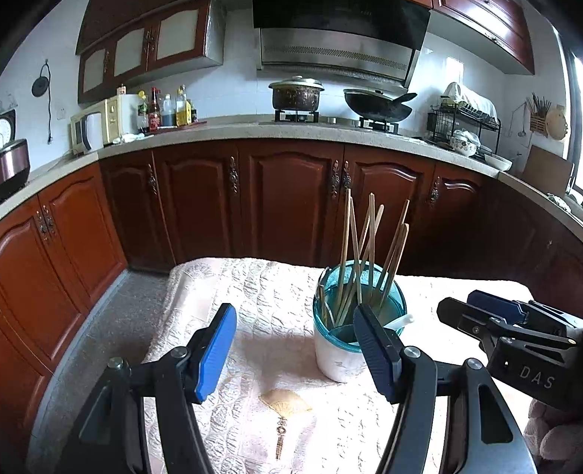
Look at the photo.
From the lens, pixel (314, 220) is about 96 centimeters away.
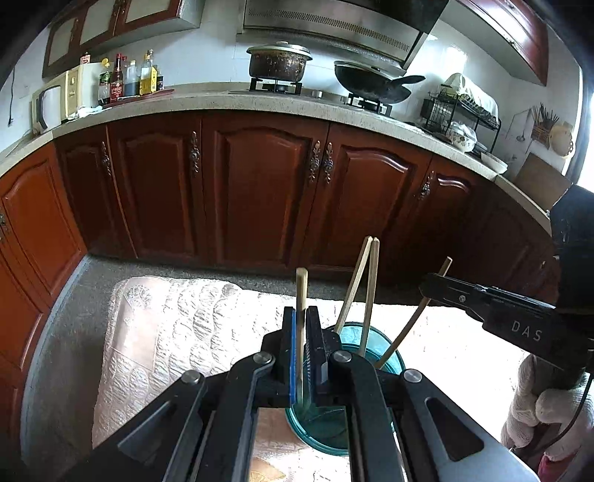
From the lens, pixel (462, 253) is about 92 centimeters away.
